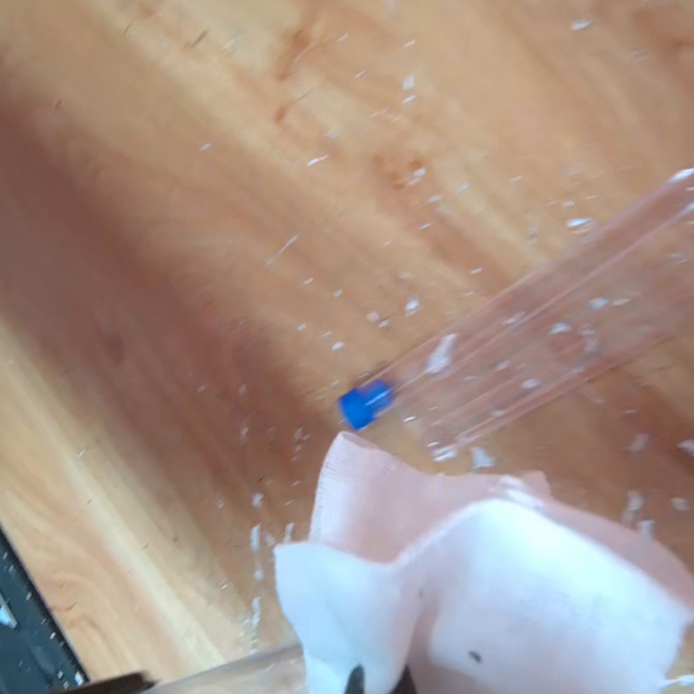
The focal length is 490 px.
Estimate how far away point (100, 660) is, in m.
0.247
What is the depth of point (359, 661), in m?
0.084
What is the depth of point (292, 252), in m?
0.237
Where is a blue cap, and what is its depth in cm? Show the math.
Location: (364, 402)
Edges: (345, 417), (390, 387)
Apparent size = √((390 - 345)² + (417 - 387)²) = 54 px
Actual size ≈ 2.3 cm
Depth = focal length · actual size / apparent size = 490 · 2.3 / 54 = 20.9 cm
